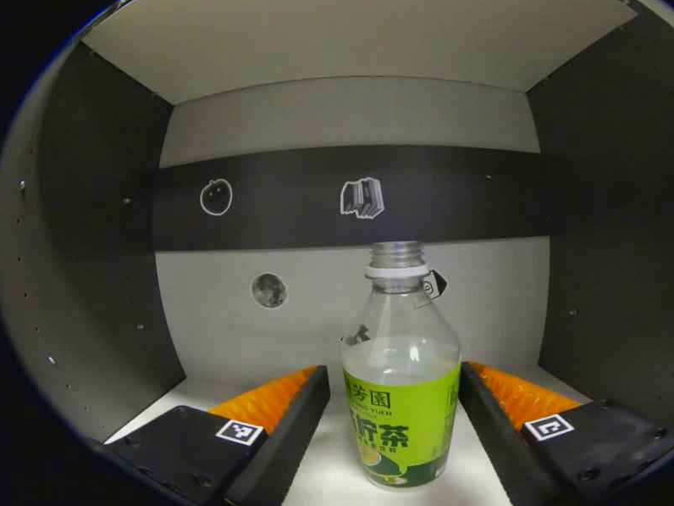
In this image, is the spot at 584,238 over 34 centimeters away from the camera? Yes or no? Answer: no
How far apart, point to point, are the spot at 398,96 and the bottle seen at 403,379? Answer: 30.3 centimeters
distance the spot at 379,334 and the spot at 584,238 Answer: 24.1 centimeters
